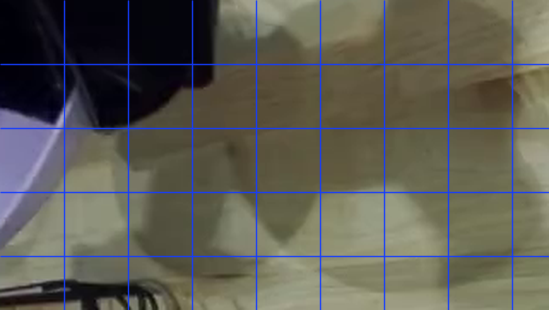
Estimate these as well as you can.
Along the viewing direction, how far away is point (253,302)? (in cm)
41.3 cm
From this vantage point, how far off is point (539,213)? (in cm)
33.8 cm
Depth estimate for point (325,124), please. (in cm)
39.5 cm
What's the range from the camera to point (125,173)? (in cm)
47.0 cm
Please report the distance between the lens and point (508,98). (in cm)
34.6 cm
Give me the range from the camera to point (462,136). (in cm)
35.7 cm
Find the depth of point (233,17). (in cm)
43.2 cm
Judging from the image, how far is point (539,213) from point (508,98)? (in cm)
6.3 cm
